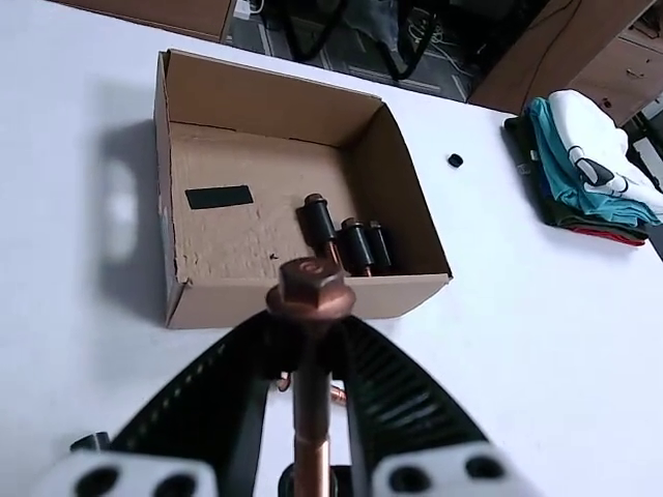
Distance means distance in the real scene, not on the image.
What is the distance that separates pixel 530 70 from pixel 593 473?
2.054m

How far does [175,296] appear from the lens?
0.260m

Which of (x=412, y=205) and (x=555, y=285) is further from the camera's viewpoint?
(x=555, y=285)

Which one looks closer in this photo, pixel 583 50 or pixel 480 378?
pixel 480 378

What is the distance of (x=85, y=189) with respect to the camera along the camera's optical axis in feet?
1.075

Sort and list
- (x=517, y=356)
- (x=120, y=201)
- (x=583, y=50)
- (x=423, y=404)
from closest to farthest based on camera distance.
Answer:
(x=423, y=404), (x=120, y=201), (x=517, y=356), (x=583, y=50)

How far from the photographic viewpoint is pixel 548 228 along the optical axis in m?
0.547

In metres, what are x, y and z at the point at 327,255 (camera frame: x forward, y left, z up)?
(0.374, 0.003, -0.006)

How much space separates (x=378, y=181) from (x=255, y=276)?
0.495 ft

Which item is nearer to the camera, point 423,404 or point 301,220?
point 423,404

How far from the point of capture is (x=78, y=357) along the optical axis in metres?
0.270

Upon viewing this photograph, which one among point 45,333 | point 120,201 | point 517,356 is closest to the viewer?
point 45,333

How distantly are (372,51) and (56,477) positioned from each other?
8.089 feet

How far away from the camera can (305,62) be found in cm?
195.9

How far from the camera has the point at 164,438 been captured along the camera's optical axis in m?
0.083

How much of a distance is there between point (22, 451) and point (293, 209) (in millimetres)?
244

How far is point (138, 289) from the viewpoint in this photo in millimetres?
305

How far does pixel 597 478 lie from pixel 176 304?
1.166 ft

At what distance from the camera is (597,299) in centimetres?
51.0

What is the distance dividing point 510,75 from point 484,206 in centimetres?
195.2

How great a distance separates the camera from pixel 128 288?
303 mm

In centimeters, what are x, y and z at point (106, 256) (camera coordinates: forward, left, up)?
(30.8, 14.8, -0.6)

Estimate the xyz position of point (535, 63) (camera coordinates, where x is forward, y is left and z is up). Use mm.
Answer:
(2051, -889, 803)
